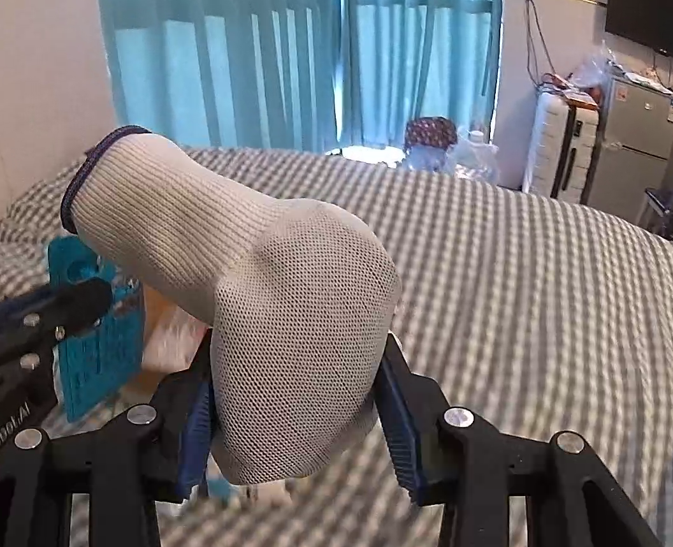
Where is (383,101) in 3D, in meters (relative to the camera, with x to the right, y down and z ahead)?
(0.297, -1.020, 2.190)

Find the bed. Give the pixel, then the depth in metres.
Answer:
[586,322], 0.379 metres

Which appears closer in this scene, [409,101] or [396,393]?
[396,393]

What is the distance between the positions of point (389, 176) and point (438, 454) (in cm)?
58.1

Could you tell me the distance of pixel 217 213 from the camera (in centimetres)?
9.9

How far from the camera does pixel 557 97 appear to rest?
143.3cm

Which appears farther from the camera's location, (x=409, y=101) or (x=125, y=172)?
(x=409, y=101)

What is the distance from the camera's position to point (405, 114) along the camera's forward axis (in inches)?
87.30

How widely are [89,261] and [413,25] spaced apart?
2262 millimetres

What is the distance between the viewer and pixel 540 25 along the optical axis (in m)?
1.53

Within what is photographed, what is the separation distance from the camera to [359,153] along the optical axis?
2359 millimetres

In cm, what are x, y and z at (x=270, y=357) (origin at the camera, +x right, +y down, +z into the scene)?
(-1.5, 2.0, 9.0)

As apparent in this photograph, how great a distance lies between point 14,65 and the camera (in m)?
0.49

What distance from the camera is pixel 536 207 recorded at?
1.760ft

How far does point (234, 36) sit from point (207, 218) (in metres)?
1.38

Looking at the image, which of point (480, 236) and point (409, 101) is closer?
point (480, 236)

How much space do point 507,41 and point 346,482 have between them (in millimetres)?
2137

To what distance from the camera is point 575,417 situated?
0.30 m
